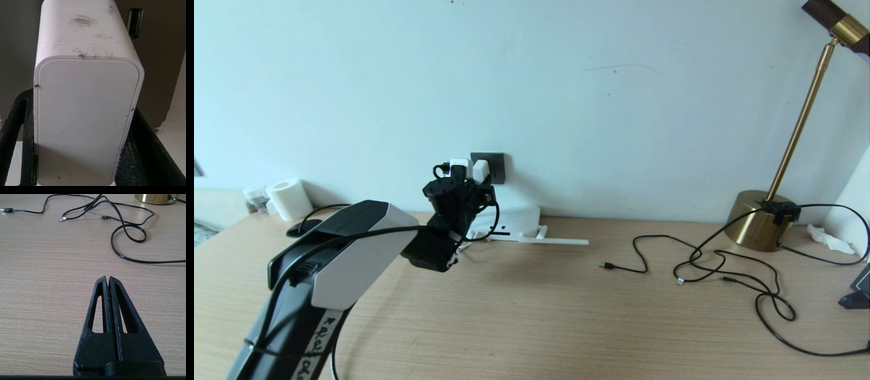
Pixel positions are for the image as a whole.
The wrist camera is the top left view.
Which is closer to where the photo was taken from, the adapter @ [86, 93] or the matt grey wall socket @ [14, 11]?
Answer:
The adapter
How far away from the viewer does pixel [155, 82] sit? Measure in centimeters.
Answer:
15.2 cm
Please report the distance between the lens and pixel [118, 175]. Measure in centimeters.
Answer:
10.7 cm
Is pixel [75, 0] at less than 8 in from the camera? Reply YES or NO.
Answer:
YES
